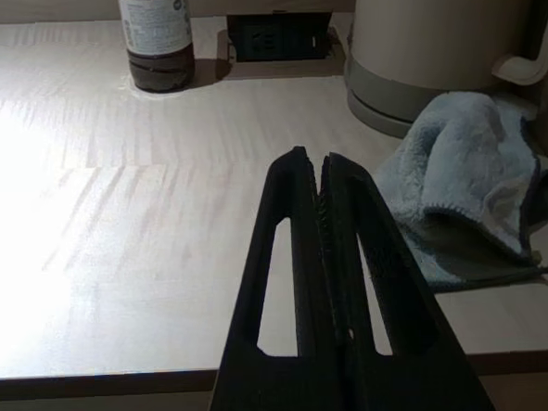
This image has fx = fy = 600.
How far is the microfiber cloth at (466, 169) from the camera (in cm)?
38.8
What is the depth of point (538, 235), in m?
0.421
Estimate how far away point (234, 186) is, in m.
0.464
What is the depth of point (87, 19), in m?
0.738
